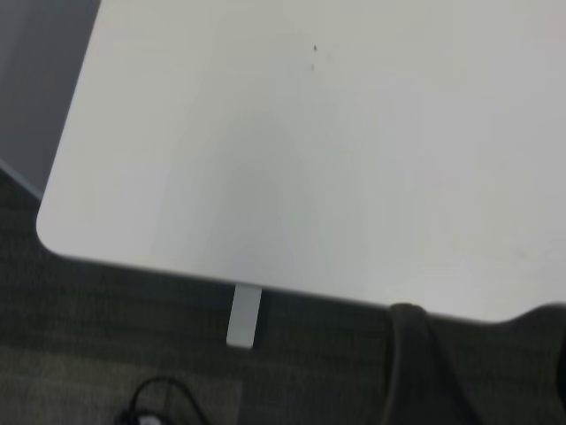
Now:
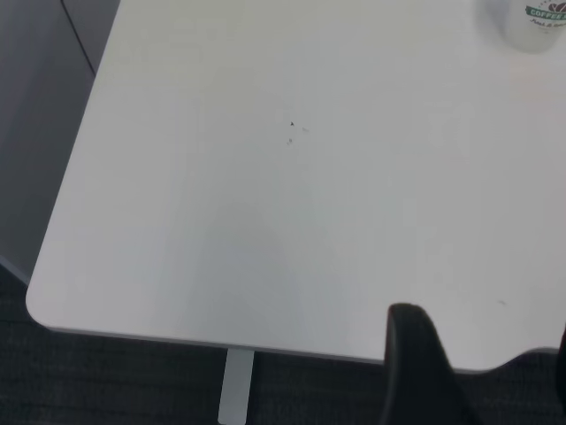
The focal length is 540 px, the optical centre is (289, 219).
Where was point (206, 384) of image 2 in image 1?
[216, 307]
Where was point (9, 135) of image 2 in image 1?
[19, 47]
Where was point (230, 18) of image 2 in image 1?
out of view
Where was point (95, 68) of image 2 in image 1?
out of view
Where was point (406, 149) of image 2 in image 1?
[434, 86]
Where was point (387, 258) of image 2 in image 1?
[405, 202]
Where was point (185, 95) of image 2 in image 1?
[200, 14]
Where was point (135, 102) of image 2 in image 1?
[147, 20]
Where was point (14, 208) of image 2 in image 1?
[26, 124]
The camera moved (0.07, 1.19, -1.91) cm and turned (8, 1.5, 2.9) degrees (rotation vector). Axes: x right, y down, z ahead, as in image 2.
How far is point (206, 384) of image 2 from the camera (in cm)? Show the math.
Same point in image 1: (216, 307)
Lens distortion: small
Corrected for the turn = (216, 307) rotated by (-8, -1.5, -2.9) degrees = (205, 391)
Shift in y = 391 - 384 = 7 px, too small to triangulate
Depth ~ 124.7 cm
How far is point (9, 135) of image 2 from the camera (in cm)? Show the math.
Same point in image 1: (19, 47)
Lens distortion: small
Corrected for the turn = (19, 47) rotated by (-8, -1.5, -2.9) degrees = (4, 139)
Shift in x = 4 - 9 = -5 px, too small to triangulate
Depth ~ 92.7 cm
